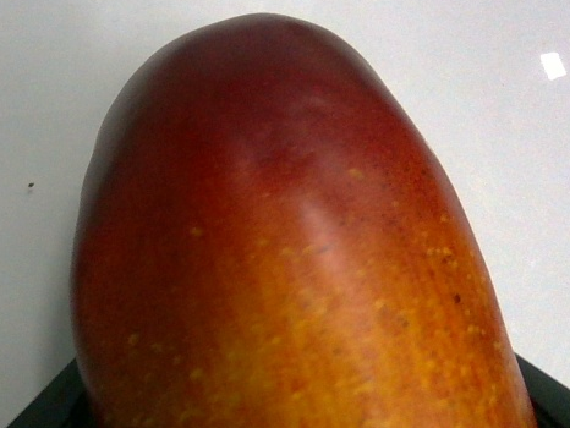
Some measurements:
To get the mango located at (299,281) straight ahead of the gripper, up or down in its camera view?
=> up
